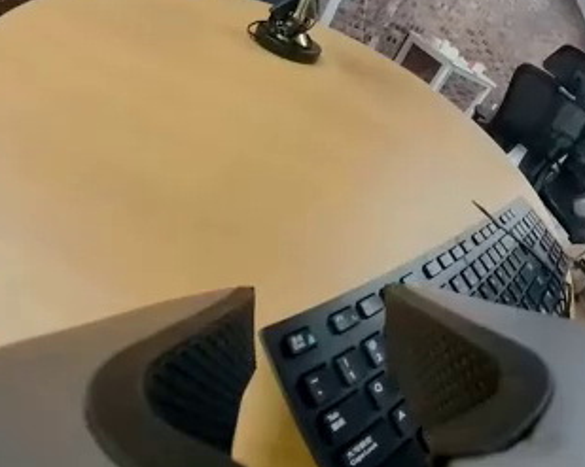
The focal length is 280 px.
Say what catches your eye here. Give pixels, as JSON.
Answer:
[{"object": "keyboard", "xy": [506, 250]}]

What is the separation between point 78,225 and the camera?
0.510 feet

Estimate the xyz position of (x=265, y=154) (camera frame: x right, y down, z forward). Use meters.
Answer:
(-0.025, -0.072, 0.257)

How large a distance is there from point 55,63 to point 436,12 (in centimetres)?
280.4

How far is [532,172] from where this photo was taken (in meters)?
1.235

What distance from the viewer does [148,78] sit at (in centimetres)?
25.8

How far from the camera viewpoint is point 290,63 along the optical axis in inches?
16.52

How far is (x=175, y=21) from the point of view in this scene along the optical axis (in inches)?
14.39

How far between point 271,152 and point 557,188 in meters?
2.116

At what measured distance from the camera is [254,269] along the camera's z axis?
18.6 centimetres

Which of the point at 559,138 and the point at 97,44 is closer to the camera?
the point at 97,44

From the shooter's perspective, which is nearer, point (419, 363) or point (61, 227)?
point (419, 363)

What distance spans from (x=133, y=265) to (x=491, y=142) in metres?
0.770

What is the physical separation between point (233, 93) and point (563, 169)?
2.160 metres

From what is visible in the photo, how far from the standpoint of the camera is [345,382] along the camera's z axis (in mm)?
147

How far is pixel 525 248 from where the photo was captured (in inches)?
11.02

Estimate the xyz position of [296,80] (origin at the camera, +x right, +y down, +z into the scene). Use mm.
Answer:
(3, -227, 384)

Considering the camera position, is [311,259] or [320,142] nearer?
[311,259]
